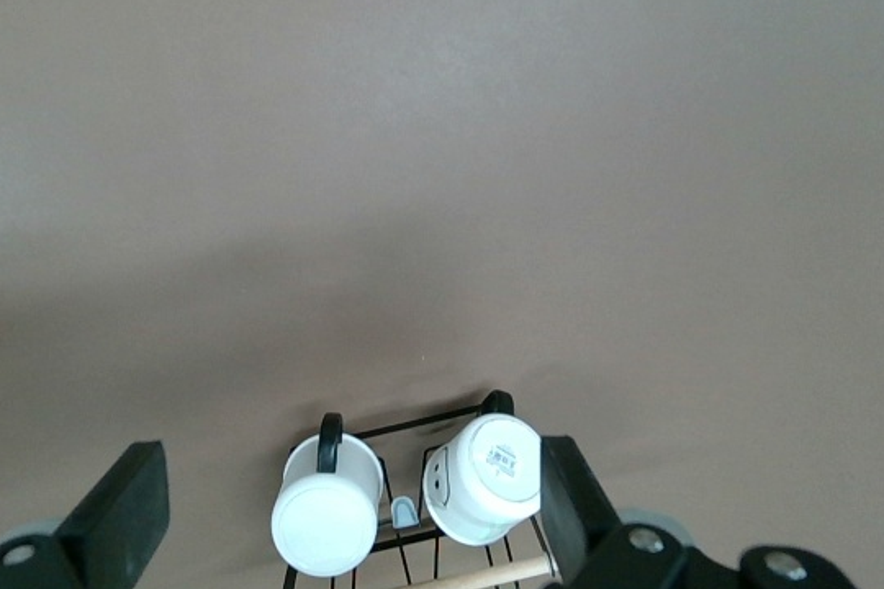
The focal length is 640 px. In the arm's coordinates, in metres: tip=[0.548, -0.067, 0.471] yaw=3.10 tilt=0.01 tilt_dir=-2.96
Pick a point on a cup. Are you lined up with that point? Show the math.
Cup: pixel (324, 511)
Going straight down, the gripper lands at: (375, 225)
Error right in the picture: about -0.042 m
Error up in the picture: about -0.217 m
Picture right, in the arm's axes = (cos(yaw), sin(yaw)) = (cos(3.10), sin(3.10)) = (-0.999, 0.042)
Picture up, in the arm's axes = (-sin(yaw), cos(yaw)) = (-0.042, -0.999)
Move = error right * picture right + error up * picture up = -0.042 * (-0.999, 0.042) + (-0.217) * (-0.042, -0.999) = (0.051, 0.215) m
Target = tip + move = (0.548, -0.067) + (0.051, 0.215) = (0.599, 0.148) m
Distance to move = sqrt(0.051^2 + 0.215^2) = 0.221 m
Lined up (within 0.02 m)? 0.221 >= 0.02, so no
